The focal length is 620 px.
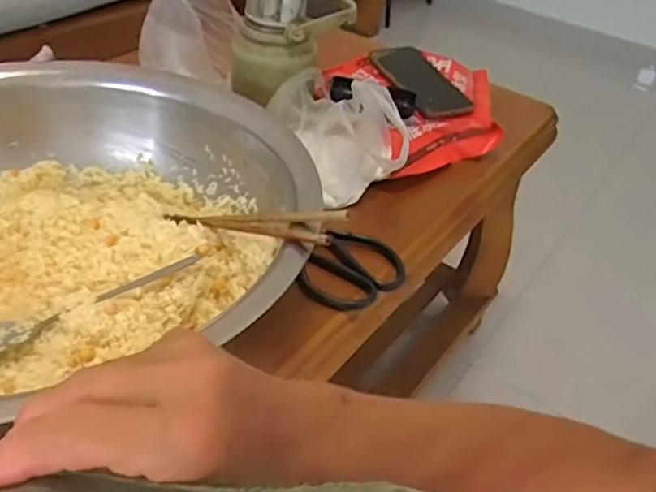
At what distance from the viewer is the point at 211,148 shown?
1.985 ft

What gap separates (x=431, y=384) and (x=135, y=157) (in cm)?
76.3

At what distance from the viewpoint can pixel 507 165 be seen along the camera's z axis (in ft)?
2.585

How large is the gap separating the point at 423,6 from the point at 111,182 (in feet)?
6.072

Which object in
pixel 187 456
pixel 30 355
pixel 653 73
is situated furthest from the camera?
pixel 653 73

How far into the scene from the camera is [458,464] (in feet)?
0.889

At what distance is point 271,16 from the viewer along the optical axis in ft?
2.268

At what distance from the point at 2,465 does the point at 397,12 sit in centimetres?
216.1

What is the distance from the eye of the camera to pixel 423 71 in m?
0.833

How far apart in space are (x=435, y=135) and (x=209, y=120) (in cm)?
28.6

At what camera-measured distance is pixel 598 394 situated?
104.3 cm

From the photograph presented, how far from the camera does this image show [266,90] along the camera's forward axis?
0.715m

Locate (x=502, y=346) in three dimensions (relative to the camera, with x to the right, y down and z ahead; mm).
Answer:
(303, 174, 1082)

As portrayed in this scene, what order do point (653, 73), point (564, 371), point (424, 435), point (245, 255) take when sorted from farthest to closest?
point (653, 73) > point (564, 371) > point (245, 255) > point (424, 435)

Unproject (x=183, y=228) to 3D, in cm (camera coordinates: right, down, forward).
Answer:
(-11.6, -1.4, 50.1)

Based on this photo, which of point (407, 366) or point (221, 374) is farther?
point (407, 366)

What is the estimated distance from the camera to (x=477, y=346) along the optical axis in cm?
114.9

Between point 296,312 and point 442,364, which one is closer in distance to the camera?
point 296,312

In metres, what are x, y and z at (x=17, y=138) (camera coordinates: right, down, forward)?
(-0.299, -0.104, 0.601)

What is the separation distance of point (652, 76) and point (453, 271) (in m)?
1.294

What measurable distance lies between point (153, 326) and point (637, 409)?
0.900m

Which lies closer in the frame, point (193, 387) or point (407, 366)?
point (193, 387)

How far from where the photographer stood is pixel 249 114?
57.9cm
